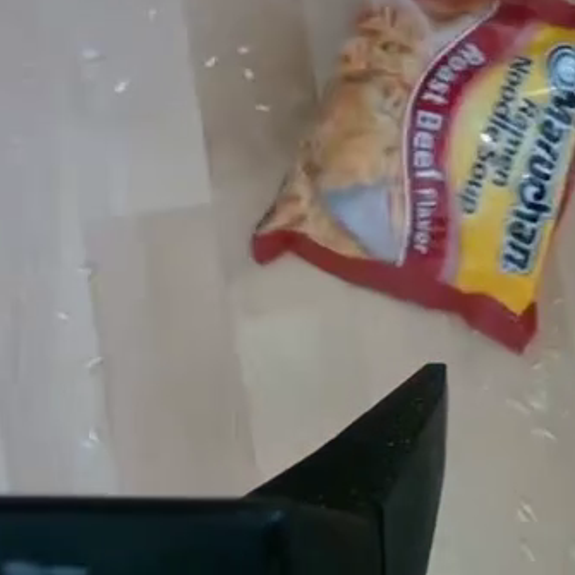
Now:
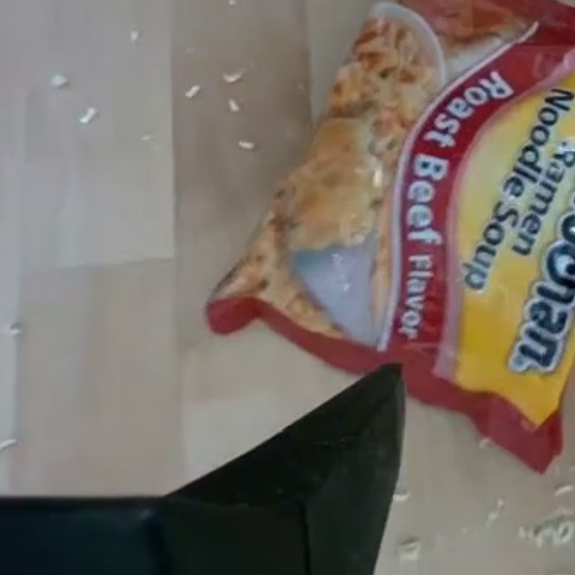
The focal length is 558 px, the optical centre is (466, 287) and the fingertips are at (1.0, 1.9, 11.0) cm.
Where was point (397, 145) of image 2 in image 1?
[401, 103]
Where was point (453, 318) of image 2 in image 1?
[453, 236]
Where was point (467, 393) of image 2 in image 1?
[464, 295]
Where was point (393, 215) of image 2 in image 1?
[403, 159]
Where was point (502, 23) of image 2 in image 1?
[472, 2]
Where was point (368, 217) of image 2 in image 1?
[382, 161]
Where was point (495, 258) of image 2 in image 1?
[481, 189]
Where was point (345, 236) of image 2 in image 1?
[365, 177]
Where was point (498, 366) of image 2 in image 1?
[487, 271]
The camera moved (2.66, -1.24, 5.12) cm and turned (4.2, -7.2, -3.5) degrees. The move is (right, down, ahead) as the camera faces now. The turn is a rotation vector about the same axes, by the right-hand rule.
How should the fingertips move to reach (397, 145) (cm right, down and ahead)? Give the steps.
In image 1: (401, 103)
Lens distortion: small
Without the rotation = (401, 103) rotated by (-4.2, 7.2, 3.5) degrees = (482, 147)
Parallax in x = 482 - 397 = 85 px
Pixels from centre = 482 - 466 = 16 px
Depth = (focal length * move right - pixels from centre * move ahead) / parallax = (558 * 2.66 - 16 * 5.12) / 85 = (1484.28 - 81.92) / 85 = 1402.36 / 85 = 16.5 cm
Right of the camera = (x - centre x) * depth / focal length = (397 - 466) * 16.5 / 558 = -2.0 cm
Down from the camera = (y - centre y) * depth / focal length = (145 - 287) * 16.5 / 558 = -4.2 cm
Offset = (right, down, depth) - fingertips = (-2.0, -4.2, 16.5) - (1.0, 1.9, 11.0) = (-3.0, -6.1, 5.5) cm
Between the fingers? no
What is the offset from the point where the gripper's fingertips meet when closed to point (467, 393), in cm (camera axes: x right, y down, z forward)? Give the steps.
In image 1: (464, 295)
Lens distortion: small
Without the rotation = (464, 295) rotated by (-4.2, 7.2, 3.5) degrees = (533, 338)
Parallax in x = 533 - 467 = 66 px
Pixels from centre = 533 - 466 = 67 px
Depth = (focal length * move right - pixels from centre * move ahead) / parallax = (558 * 2.66 - 67 * 5.12) / 66 = (1484.28 - 343.04) / 66 = 1141.24 / 66 = 17.3 cm
Right of the camera = (x - centre x) * depth / focal length = (467 - 466) * 17.3 / 558 = 0.0 cm
Down from the camera = (y - centre y) * depth / focal length = (393 - 287) * 17.3 / 558 = 3.3 cm
Offset = (right, down, depth) - fingertips = (0.0, 3.3, 17.3) - (1.0, 1.9, 11.0) = (-1.0, 1.4, 6.3) cm
Between the fingers? no
